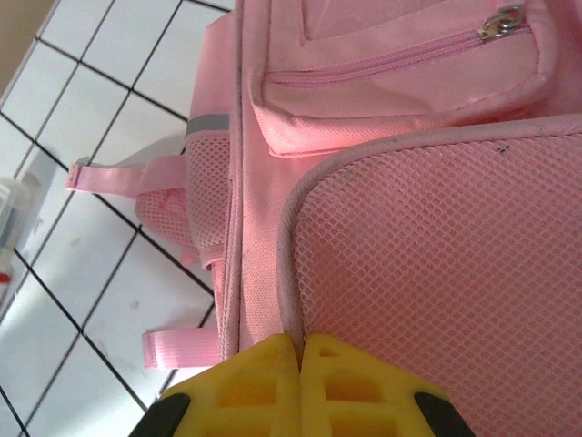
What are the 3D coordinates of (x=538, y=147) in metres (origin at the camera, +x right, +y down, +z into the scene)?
(0.076, -0.023, 0.109)

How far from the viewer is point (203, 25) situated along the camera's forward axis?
319 mm

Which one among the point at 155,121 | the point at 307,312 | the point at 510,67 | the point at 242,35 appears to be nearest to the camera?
the point at 307,312

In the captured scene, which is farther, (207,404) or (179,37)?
(179,37)

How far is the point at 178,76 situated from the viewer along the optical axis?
318 millimetres

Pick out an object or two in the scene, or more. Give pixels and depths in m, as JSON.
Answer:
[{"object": "bag", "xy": [436, 273], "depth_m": 0.104}]

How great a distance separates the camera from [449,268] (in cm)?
10.4

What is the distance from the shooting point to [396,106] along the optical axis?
5.10 inches

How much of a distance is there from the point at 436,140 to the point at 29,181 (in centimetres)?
42.2

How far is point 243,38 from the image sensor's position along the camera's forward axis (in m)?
0.164

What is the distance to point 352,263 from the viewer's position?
102mm

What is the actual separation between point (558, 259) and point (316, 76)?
0.348ft

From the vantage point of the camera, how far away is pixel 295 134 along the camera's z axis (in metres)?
0.137

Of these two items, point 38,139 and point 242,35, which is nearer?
point 242,35

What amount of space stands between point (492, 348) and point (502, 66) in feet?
0.324

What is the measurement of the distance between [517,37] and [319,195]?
0.101m

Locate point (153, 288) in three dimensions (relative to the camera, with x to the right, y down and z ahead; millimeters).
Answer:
(-108, 52, 282)

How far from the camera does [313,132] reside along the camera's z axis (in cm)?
13.4
